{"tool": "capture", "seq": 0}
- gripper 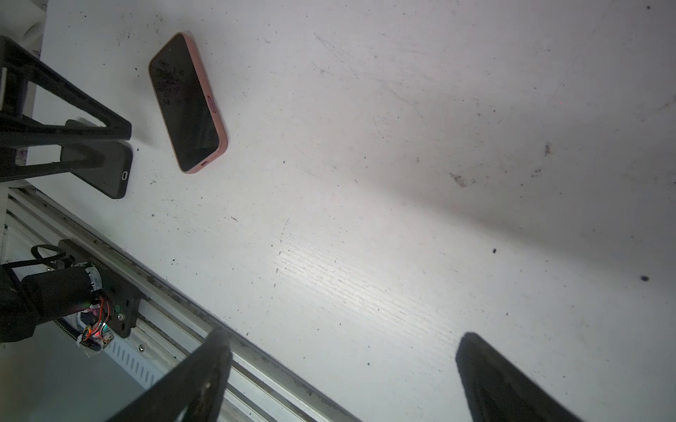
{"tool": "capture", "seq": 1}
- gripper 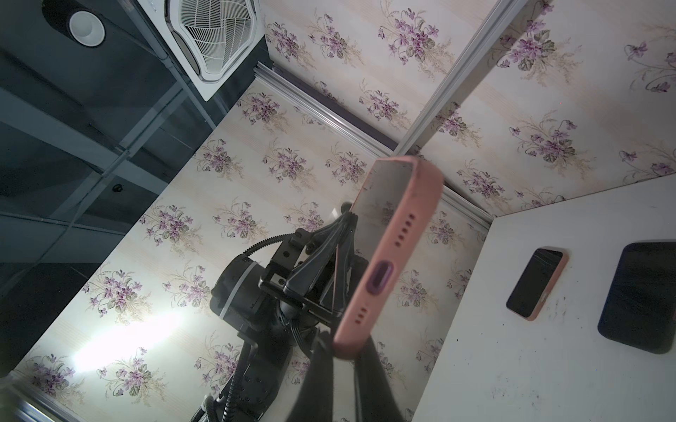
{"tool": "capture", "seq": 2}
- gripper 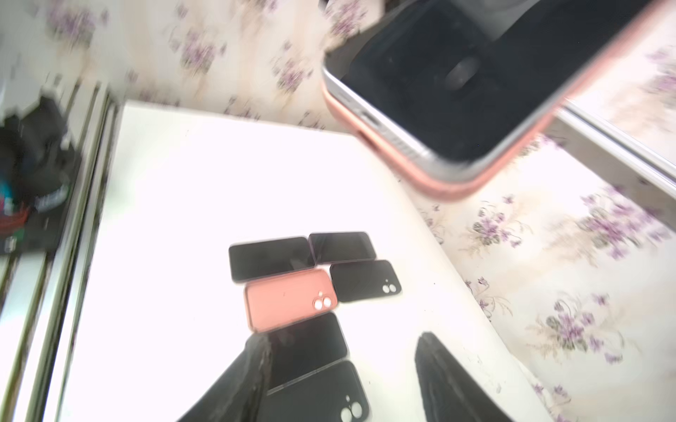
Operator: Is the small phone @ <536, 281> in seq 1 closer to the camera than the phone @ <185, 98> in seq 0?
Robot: Nope.
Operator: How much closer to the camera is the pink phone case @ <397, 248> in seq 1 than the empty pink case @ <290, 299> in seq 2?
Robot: 32.5 cm.
